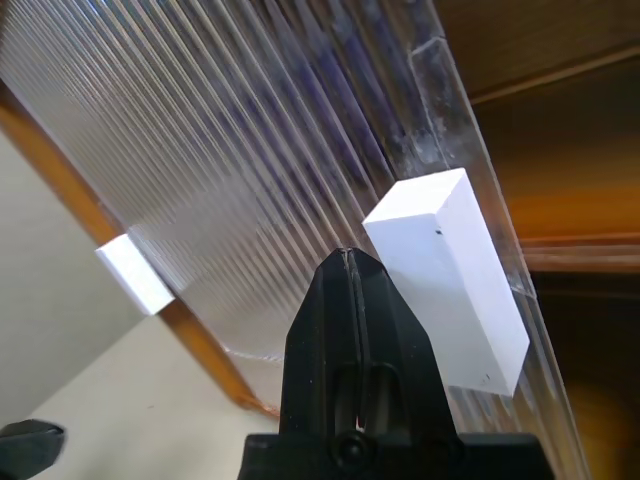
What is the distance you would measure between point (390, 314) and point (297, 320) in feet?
0.063

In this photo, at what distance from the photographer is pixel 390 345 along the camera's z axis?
0.239ft

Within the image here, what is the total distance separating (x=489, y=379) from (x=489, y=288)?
2.7cm

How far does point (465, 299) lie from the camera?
89 millimetres

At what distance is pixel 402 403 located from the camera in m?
0.067

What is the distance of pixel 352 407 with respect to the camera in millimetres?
70

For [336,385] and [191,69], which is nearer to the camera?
[336,385]

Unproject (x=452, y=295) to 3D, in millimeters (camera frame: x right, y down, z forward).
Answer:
(32, 13, 91)

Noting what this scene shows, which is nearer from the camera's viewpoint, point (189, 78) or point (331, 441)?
point (331, 441)

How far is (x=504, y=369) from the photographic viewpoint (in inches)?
3.87

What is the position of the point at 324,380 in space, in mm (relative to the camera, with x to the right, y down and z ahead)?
(2, 25, 69)

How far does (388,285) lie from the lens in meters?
0.086

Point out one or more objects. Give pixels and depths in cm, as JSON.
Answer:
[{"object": "white handle", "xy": [447, 273], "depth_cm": 8.9}]

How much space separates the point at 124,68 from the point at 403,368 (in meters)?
0.176

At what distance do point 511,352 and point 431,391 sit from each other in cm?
4.5

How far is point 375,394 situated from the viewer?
2.79 inches

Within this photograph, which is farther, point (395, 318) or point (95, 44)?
point (95, 44)

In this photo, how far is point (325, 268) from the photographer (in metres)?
0.094
